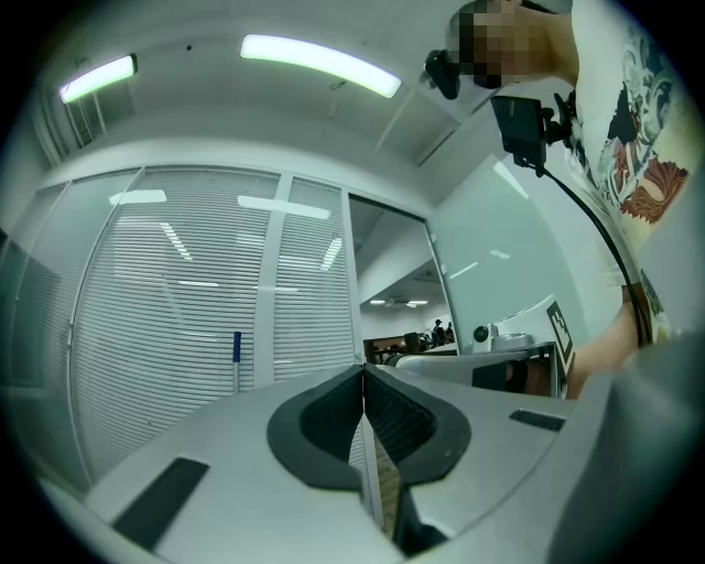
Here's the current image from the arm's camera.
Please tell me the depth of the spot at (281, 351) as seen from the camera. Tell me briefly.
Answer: The depth is 69.0 centimetres.
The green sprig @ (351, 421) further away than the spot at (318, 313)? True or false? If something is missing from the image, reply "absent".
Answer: absent
